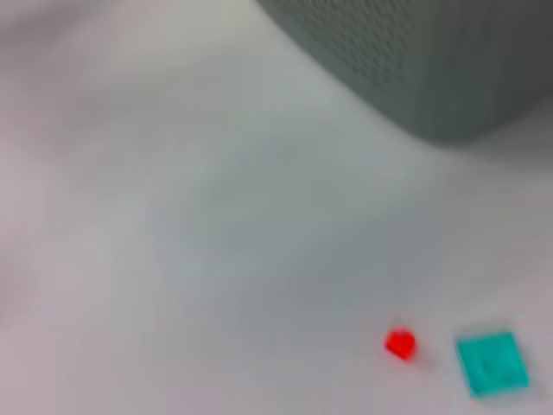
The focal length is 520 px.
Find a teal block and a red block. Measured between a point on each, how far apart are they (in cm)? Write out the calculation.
Teal block: pixel (492, 364), depth ≈ 30.2 cm
Red block: pixel (399, 345), depth ≈ 31.6 cm
Gap across the image ≈ 5.1 cm
Depth gap = 31.6 - 30.2 = 1.4 cm
Distance = √(gap across the image² + depth gap²) = √(5.1² + 1.4²) = 5.3 cm
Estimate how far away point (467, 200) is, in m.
0.356
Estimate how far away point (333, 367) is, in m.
0.316
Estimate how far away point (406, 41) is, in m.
0.297
